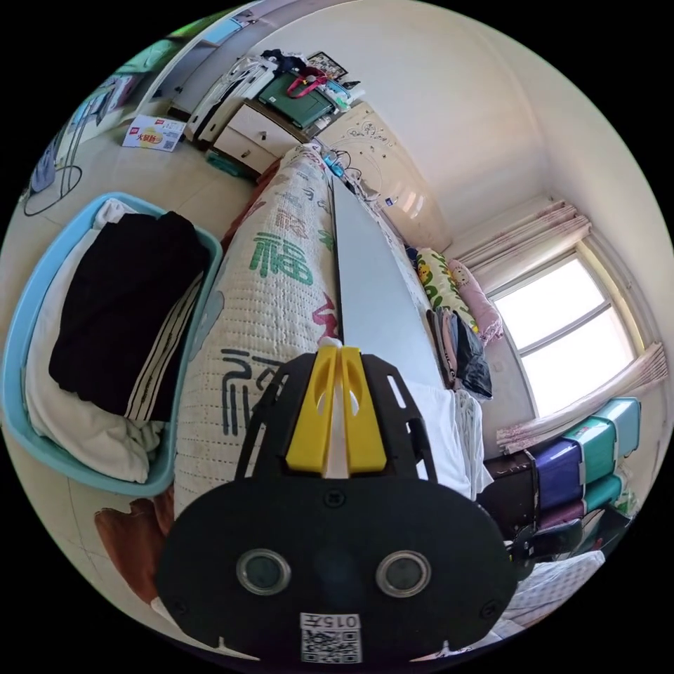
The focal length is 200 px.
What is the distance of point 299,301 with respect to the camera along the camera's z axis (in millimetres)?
243

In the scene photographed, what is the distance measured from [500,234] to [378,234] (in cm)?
213.0

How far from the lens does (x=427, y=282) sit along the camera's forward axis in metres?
1.64

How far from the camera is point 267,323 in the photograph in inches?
7.75

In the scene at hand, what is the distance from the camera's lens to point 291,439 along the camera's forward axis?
2.70 inches

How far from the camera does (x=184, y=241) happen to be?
31.1 centimetres

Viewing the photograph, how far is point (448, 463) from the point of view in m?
0.37

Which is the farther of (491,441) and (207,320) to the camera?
(491,441)

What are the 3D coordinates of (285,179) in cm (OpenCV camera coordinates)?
(-16.6, -50.5, 46.7)

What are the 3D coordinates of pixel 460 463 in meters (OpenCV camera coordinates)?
(0.335, 0.329, 0.419)

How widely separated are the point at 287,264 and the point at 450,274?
1.95 m

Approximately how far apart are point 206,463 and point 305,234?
0.40 meters

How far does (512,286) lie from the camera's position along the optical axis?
1797 mm

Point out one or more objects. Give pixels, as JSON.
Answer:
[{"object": "black garment", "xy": [119, 302]}, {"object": "window", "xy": [562, 323]}, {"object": "light blue laundry basket", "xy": [21, 330]}]

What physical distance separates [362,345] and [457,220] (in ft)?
9.36

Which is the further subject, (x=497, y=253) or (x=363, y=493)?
(x=497, y=253)

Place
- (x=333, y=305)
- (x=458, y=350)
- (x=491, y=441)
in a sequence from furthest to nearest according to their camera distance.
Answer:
(x=491, y=441) > (x=458, y=350) > (x=333, y=305)

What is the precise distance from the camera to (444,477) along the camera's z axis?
0.32 metres
